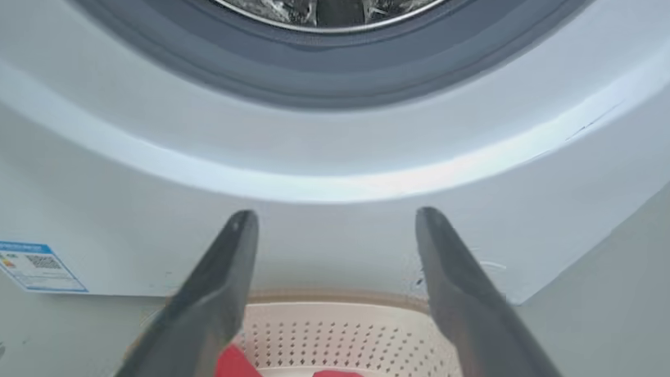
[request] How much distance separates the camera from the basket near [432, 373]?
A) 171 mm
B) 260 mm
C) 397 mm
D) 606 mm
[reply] C) 397 mm
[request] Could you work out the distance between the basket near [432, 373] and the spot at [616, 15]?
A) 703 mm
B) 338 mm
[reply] B) 338 mm
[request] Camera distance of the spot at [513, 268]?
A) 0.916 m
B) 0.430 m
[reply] B) 0.430 m
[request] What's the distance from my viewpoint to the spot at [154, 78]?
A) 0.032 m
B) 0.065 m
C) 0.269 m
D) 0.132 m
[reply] C) 0.269 m
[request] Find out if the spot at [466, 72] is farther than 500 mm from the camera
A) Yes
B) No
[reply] B) No
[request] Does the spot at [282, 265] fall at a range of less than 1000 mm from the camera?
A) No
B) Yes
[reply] B) Yes
